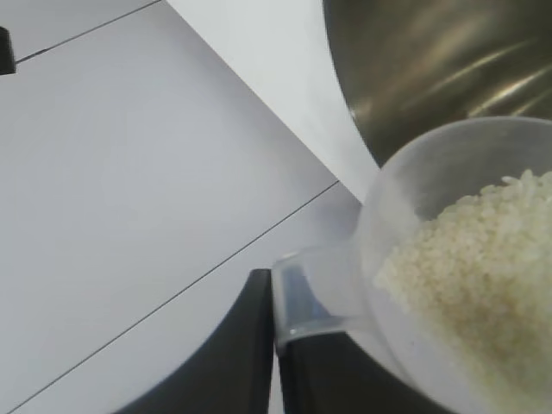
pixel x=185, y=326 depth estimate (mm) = 467
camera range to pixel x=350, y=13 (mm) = 229
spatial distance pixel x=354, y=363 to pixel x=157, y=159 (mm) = 534
